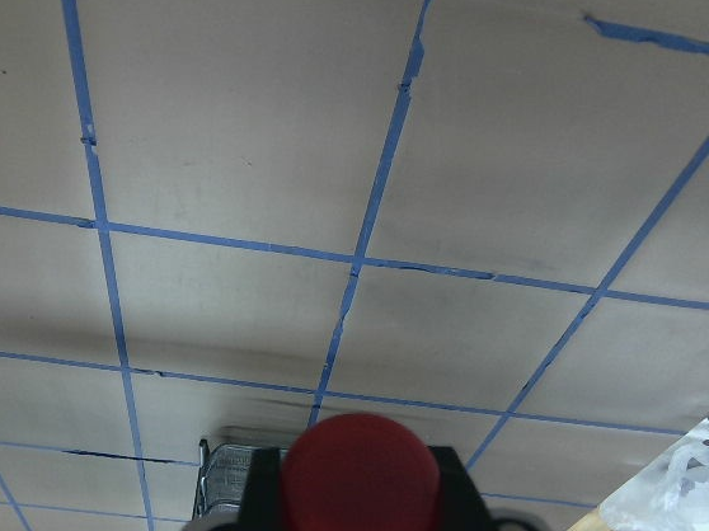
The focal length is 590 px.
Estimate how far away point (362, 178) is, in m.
0.488
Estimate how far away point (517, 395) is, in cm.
71.1
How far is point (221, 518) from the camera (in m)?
0.120
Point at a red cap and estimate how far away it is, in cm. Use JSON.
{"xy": [360, 480], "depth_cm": 12.7}
